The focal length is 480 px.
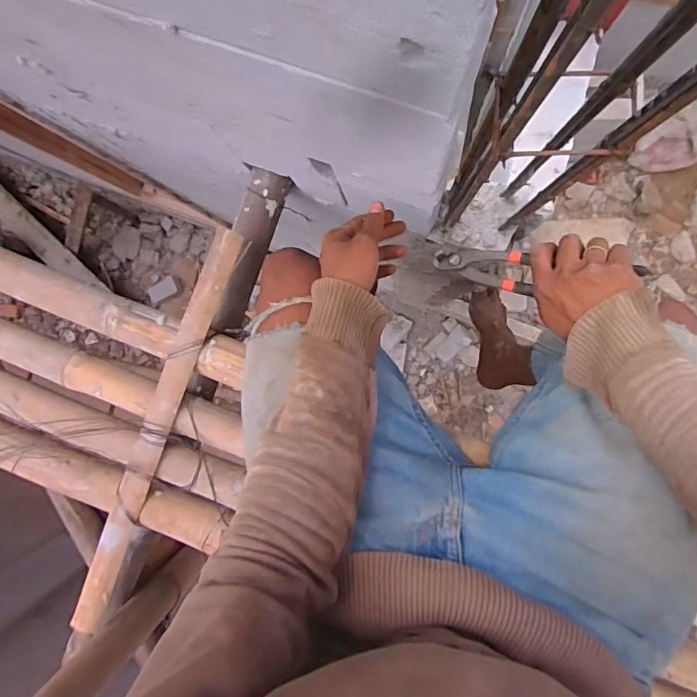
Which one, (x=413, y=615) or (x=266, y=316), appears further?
(x=266, y=316)

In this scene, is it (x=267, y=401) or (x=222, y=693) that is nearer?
(x=222, y=693)

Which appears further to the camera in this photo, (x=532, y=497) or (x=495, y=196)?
(x=495, y=196)

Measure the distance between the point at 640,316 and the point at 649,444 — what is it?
0.377ft

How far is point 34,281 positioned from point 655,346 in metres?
0.733

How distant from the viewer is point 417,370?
9.025ft

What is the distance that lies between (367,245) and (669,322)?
33.4 centimetres

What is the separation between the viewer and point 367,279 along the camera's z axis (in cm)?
47.2

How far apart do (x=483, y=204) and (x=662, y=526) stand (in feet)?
1.431

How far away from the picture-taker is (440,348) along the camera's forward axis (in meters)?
2.653

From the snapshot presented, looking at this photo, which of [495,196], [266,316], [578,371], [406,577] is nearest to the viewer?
[406,577]

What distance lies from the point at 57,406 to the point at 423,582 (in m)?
0.546

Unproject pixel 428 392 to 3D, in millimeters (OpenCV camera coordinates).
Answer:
(449, 246, 2724)

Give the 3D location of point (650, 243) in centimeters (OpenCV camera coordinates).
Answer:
(149.8, -52.2, 238.1)

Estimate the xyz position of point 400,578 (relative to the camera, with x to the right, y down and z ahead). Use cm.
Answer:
(4.6, 20.6, 43.8)

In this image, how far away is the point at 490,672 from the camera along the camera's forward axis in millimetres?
355

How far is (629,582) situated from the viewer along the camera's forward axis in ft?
1.403

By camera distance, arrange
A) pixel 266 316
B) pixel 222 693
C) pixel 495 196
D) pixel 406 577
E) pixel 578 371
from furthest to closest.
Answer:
pixel 495 196 → pixel 266 316 → pixel 578 371 → pixel 406 577 → pixel 222 693

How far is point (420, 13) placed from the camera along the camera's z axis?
199mm

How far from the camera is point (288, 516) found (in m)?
0.407

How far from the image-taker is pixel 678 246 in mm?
2379

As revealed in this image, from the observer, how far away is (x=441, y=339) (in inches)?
103.58

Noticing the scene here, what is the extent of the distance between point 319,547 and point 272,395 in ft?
0.531
